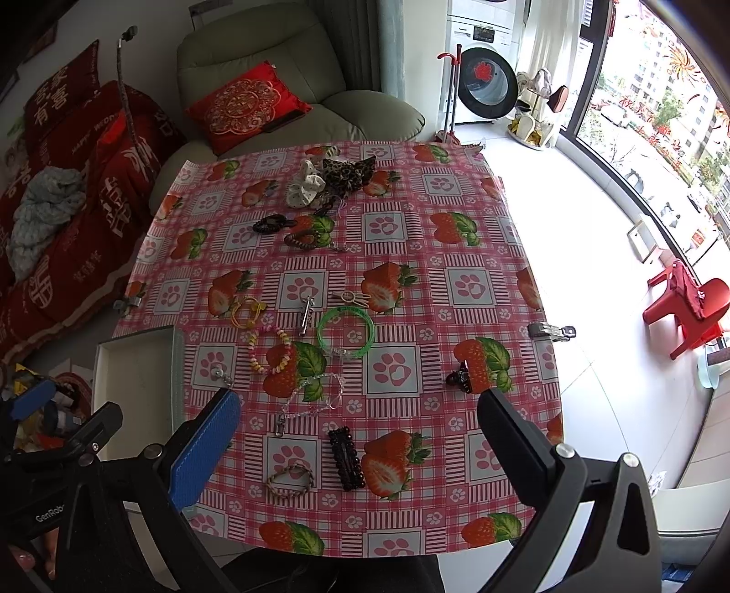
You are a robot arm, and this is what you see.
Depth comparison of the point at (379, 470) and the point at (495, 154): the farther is the point at (495, 154).
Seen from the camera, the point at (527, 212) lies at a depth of 125.9 centimeters.
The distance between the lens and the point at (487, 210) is 47.5 centimeters.
